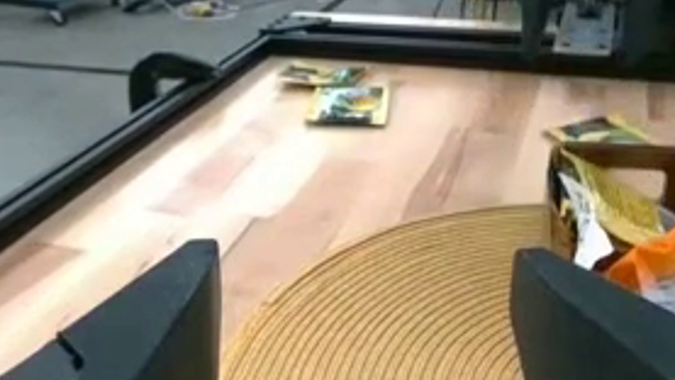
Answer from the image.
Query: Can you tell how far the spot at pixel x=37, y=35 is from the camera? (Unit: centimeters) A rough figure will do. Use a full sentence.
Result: The spot at pixel x=37, y=35 is at a depth of 347 cm.
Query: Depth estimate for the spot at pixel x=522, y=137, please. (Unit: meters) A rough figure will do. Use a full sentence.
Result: The spot at pixel x=522, y=137 is at a depth of 0.58 m.
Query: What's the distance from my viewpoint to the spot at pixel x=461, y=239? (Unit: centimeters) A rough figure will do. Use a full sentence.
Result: Looking through the camera, the spot at pixel x=461, y=239 is about 45 cm away.
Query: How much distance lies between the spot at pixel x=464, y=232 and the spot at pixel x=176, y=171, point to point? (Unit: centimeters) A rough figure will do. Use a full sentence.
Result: The straight-line distance between the spot at pixel x=464, y=232 and the spot at pixel x=176, y=171 is 21 cm.
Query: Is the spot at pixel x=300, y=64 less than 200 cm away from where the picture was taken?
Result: Yes
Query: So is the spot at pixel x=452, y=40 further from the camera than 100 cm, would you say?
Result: No
